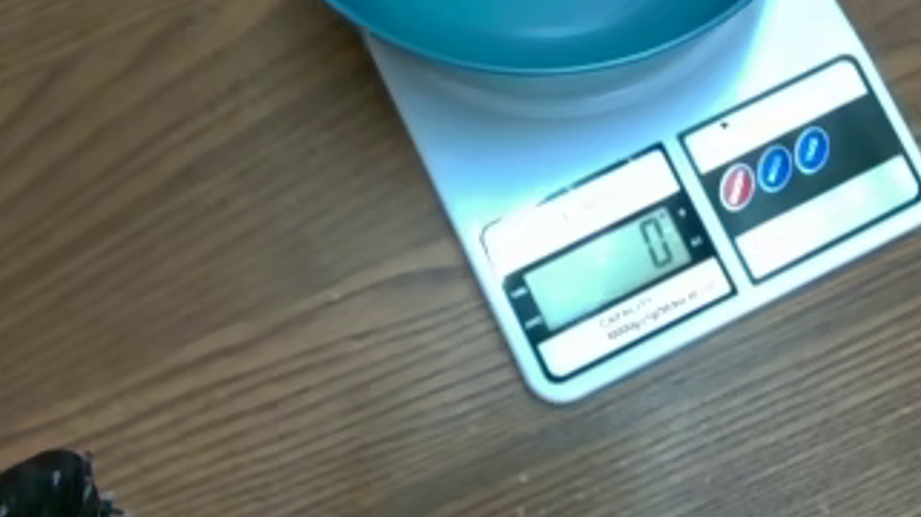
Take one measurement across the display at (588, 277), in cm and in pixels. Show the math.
Actual size ≈ 5.2 cm
Opposite edges: (538, 303), (679, 232)
Size in the image = √((679 - 538)² + (303 - 232)²) = 158 px
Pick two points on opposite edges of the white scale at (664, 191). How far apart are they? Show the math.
Actual size ≈ 15.3 cm
Opposite edges: (456, 229), (857, 36)
Size in the image = √((857 - 456)² + (229 - 36)²) = 445 px
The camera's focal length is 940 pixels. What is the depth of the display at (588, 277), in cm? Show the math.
Distance from the camera = focal length × actual size / size in the image = 940 × 5.2 / 158 = 30.9 cm
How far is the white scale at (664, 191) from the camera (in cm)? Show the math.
Distance from the camera = focal length × actual size / size in the image = 940 × 15.3 / 445 = 32.3 cm
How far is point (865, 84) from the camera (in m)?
0.319
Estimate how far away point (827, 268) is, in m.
0.310
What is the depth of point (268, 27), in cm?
34.9
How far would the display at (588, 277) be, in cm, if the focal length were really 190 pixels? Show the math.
Distance from the camera = focal length × actual size / size in the image = 190 × 5.2 / 158 = 6.3 cm
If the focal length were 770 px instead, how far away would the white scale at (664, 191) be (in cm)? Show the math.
Distance from the camera = focal length × actual size / size in the image = 770 × 15.3 / 445 = 26.5 cm
